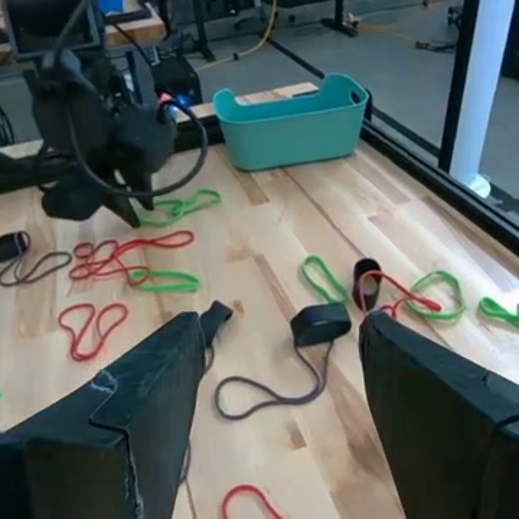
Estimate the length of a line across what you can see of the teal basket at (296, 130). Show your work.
Physical span ~ 18.2 cm
Edges: (224, 132), (363, 111)
Span in pixels = sqrt((363 - 224)**2 + (132 - 111)**2) = 141 px
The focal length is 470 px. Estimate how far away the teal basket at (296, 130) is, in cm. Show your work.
Distance = focal length * physical span / span in pixels = 470 * 18.2 / 141 = 60.7 cm
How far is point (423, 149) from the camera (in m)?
2.17
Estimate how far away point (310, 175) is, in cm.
61.4
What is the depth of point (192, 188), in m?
0.62
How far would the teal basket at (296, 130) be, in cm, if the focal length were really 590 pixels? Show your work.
Distance = focal length * physical span / span in pixels = 590 * 18.2 / 141 = 76.2 cm
